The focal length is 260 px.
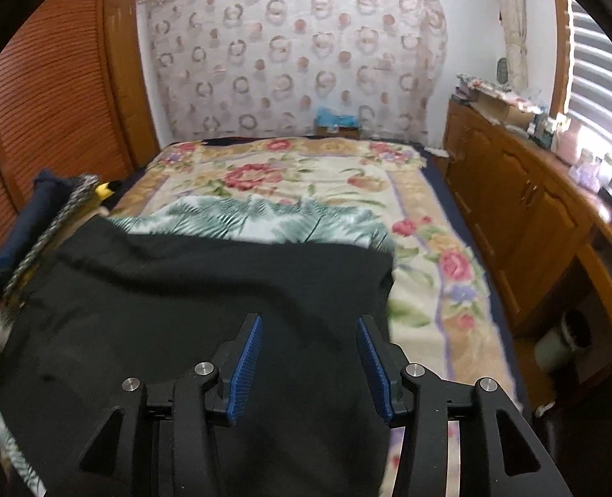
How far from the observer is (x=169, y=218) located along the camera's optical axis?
35.4 centimetres

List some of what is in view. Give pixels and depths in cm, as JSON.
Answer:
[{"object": "green fern-print sheet", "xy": [274, 220], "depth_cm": 33.2}, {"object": "bed", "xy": [299, 179], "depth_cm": 99.6}]

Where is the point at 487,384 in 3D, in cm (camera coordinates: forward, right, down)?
(5.9, 6.0, 4.4)

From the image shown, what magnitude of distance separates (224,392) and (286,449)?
0.11 meters

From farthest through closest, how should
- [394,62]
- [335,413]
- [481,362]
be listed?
[394,62]
[481,362]
[335,413]

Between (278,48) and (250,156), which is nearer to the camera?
(250,156)

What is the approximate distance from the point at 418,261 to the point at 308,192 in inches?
18.29

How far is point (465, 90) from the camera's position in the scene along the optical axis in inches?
49.77

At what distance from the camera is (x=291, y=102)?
174.2 centimetres

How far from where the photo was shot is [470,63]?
126.5cm

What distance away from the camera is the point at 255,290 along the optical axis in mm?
242

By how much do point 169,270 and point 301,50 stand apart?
1.90m

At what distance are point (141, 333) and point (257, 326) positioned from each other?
188mm

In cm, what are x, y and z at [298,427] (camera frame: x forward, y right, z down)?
(14.2, -0.5, 12.0)

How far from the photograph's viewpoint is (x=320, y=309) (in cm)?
21.9

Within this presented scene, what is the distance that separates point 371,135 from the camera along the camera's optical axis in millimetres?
1815

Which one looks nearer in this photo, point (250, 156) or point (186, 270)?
point (186, 270)

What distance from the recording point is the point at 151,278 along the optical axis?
0.25 meters
